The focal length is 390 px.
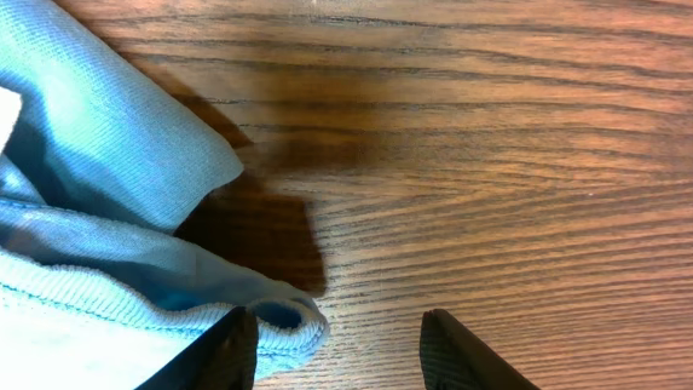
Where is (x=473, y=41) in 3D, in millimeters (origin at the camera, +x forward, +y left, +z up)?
(107, -35, 42)

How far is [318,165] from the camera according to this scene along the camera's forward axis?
116 mm

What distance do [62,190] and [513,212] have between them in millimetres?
128

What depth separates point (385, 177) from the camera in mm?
118

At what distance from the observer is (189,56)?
102mm

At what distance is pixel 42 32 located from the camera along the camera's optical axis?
3.29 inches

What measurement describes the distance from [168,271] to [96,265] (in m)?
0.02

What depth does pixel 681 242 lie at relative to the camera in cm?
13.5

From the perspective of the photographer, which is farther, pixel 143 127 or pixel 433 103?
pixel 433 103

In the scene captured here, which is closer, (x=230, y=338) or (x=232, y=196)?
(x=230, y=338)

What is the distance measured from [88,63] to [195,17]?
28 mm

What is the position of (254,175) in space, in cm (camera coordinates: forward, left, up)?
(11.5, 2.7, 0.6)

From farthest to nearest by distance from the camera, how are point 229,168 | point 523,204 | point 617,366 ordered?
point 617,366 > point 523,204 > point 229,168

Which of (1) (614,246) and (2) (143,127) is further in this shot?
(1) (614,246)

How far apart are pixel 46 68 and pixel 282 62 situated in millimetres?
54

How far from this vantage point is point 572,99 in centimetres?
11.5

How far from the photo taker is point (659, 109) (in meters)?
0.12

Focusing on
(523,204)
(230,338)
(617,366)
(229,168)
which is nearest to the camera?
(230,338)

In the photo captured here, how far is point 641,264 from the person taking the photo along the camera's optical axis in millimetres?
137

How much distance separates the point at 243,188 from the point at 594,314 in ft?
0.43

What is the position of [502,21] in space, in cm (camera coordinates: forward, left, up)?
(10.6, -4.2, 4.7)

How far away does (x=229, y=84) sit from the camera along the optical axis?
0.10m

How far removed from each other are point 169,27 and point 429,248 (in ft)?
0.33
